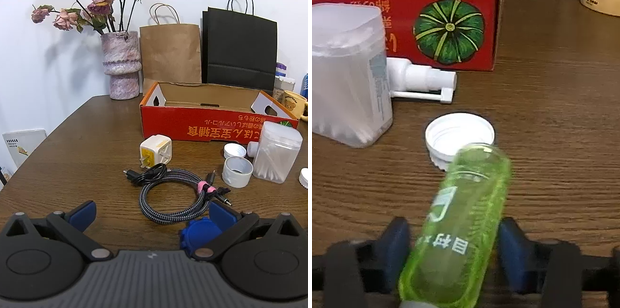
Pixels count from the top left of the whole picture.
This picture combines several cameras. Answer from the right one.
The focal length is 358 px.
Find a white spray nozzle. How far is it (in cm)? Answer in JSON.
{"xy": [419, 78], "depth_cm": 26.0}
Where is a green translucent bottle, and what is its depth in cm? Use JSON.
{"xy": [460, 227], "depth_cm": 13.9}
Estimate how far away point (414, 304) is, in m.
0.111
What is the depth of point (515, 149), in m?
0.226
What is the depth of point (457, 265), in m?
0.121
